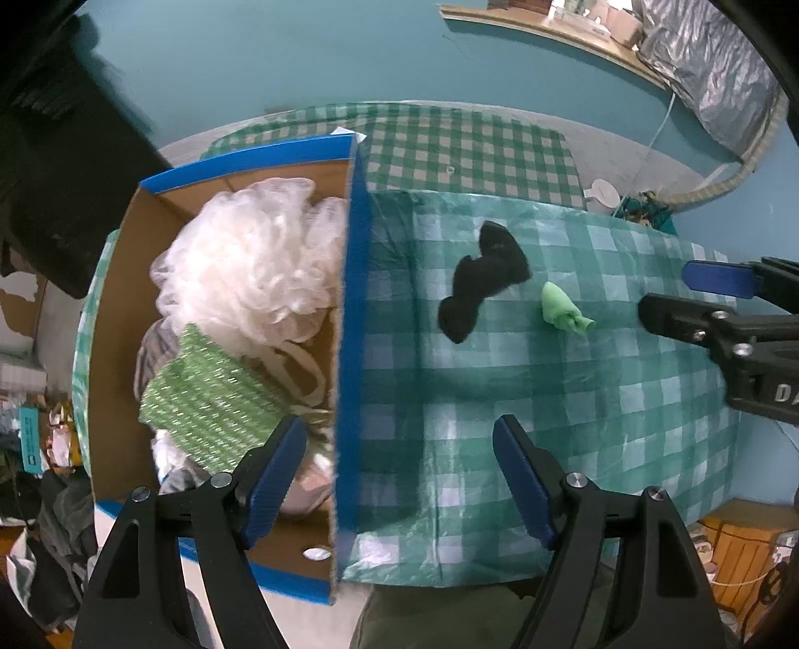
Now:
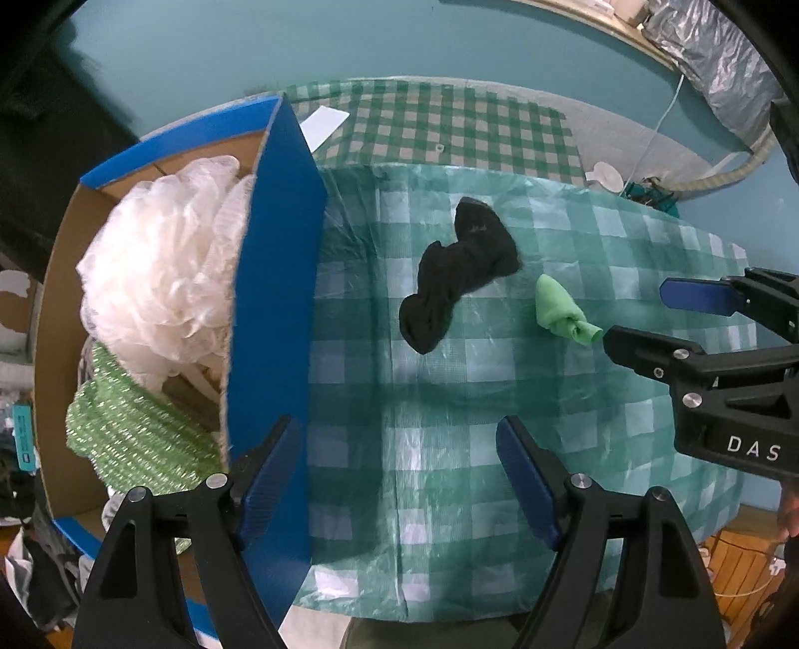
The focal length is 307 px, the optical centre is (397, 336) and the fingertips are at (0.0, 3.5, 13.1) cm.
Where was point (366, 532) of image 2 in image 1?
[409, 498]
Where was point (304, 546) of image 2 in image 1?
[353, 515]
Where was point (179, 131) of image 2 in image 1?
[255, 152]
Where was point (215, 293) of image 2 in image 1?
[308, 287]
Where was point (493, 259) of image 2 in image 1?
[509, 269]
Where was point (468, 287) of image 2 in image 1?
[491, 291]
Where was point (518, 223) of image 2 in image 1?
[527, 241]
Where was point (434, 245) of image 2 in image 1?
[465, 258]
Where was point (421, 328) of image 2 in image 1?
[456, 323]
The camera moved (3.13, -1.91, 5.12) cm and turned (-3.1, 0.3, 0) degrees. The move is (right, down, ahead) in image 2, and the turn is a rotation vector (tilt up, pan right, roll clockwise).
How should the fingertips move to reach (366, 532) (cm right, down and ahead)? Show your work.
Match in image 1: (409, 498)
Lens distortion: too large to triangulate
Depth: about 19.1 cm
Right of the camera: about -2.3 cm
Down from the camera: about 14.5 cm
Offset = (right, down, depth) - fingertips = (-2.3, 14.5, 19.1) - (0.0, 3.5, 13.1) = (-2.3, 11.0, 6.0) cm
Between the fingers? no
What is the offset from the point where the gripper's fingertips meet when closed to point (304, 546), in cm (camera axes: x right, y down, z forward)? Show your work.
Match in image 1: (353, 515)
Lens distortion: too large to triangulate
Depth: about 17.4 cm
Right of the camera: about -6.6 cm
Down from the camera: about 15.0 cm
Offset = (right, down, depth) - fingertips = (-6.6, 15.0, 17.4) - (0.0, 3.5, 13.1) = (-6.6, 11.5, 4.3) cm
Between the fingers? no
